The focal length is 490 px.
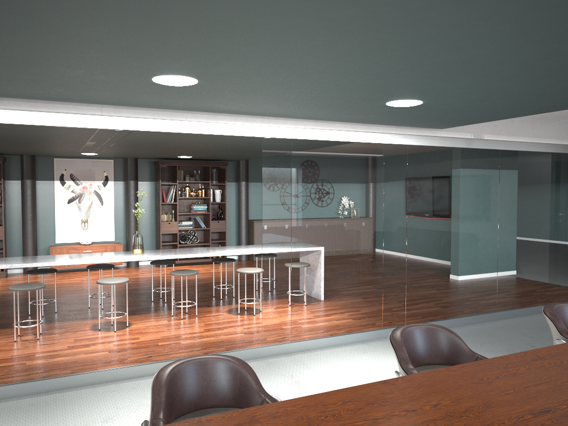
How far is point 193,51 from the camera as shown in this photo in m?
2.15

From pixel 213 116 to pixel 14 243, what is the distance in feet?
20.8

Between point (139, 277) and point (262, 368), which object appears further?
point (139, 277)

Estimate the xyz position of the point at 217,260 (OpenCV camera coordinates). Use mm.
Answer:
(-876, 629, 6449)

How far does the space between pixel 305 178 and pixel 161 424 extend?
2.93m

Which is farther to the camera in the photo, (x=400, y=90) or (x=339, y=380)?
(x=339, y=380)

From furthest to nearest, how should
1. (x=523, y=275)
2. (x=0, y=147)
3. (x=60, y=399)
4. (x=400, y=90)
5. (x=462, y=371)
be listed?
(x=0, y=147) → (x=523, y=275) → (x=60, y=399) → (x=400, y=90) → (x=462, y=371)

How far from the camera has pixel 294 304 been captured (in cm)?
433

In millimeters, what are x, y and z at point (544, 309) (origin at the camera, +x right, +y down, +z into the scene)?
(1495, 556, 2825)

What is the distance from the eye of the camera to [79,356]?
4.24 metres

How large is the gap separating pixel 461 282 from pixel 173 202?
235 inches

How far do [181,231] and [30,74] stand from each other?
7.25m

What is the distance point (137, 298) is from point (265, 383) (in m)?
3.42

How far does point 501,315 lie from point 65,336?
4592mm

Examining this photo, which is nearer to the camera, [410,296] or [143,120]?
[143,120]

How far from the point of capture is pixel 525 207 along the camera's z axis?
5.57 meters

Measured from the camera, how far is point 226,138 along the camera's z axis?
575cm

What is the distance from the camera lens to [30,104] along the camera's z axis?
3.30 m

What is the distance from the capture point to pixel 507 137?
527 cm

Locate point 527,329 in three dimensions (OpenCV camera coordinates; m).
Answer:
(2.52, 1.20, 5.09)

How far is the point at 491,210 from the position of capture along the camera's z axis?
5.34 metres

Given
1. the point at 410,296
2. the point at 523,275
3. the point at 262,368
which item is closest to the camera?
the point at 262,368

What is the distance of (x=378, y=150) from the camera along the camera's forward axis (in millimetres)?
4658
